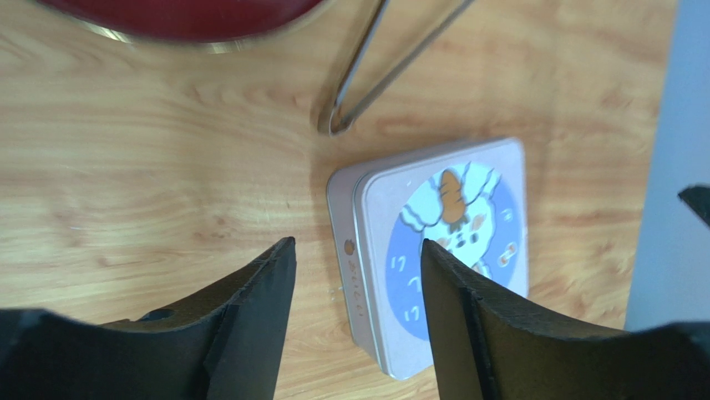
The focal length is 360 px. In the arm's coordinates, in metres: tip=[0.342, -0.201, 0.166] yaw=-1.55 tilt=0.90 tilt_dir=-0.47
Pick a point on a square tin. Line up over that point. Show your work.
Square tin: at (440, 193)
Going straight down, the gripper lands at: (259, 207)
Gap right in the picture ≈ 0.133 m
Gap up in the picture ≈ 0.011 m
Picture right, in the arm's axes = (cos(yaw), sin(yaw)) = (cos(-1.55), sin(-1.55)) = (0.021, -1.000)
Picture up, in the arm's axes = (-sin(yaw), cos(yaw)) = (1.000, 0.021)
Move = gap right × picture right + gap up × picture up = 0.133 × (0.021, -1.000) + 0.011 × (1.000, 0.021) = (0.014, -0.133) m
Target = tip + move = (0.342, -0.201) + (0.014, -0.133) = (0.356, -0.334) m
Length of the move = √(0.014² + (-0.133)²) = 0.134 m
Lined up before moving (within 0.02 m)? 0.134 ≥ 0.02, so no
